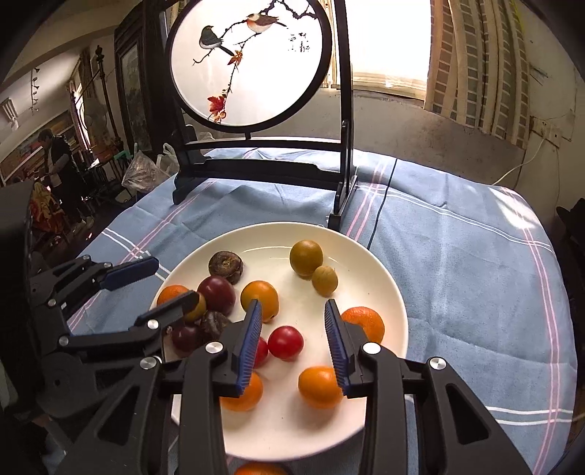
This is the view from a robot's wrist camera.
The picture puts the blue cloth at (456, 255) at a depth of 258 millimeters.
In terms of distance to the camera, between pixel (465, 346) and pixel (408, 88) the larger belongs to pixel (408, 88).
Pixel (298, 98) has a depth from the camera of 277 millimeters.
Seen from the camera, the round bird screen at (252, 61) lies at a depth of 248 millimeters.
A string stretched from the small brown fruit at (324, 279) to the round bird screen at (252, 61) would measure 328 millimeters.
The picture puts pixel (142, 346) at a depth of 96 millimeters.
Looking at pixel (230, 155) and the small brown fruit at (324, 279), what sits nearer the lens is the small brown fruit at (324, 279).
